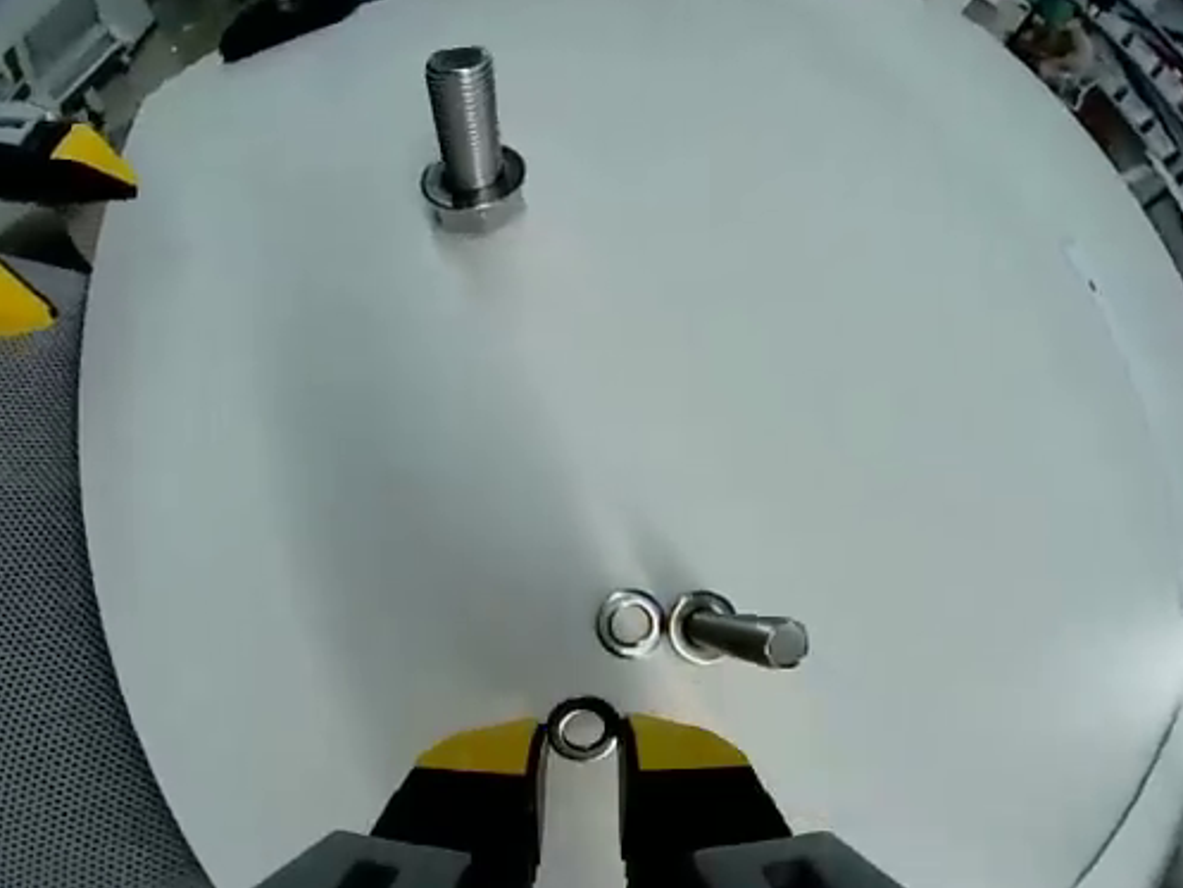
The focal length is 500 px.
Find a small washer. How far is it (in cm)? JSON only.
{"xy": [631, 615], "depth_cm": 14.1}
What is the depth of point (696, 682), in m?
0.138
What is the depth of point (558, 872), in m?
0.126
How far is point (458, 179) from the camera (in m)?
0.144
